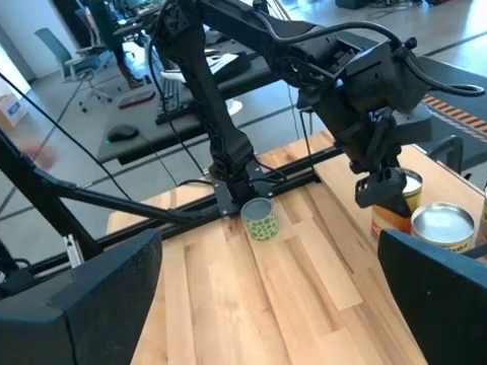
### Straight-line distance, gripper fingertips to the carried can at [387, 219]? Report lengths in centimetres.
About 43.5 cm.

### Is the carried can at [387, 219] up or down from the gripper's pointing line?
Down.

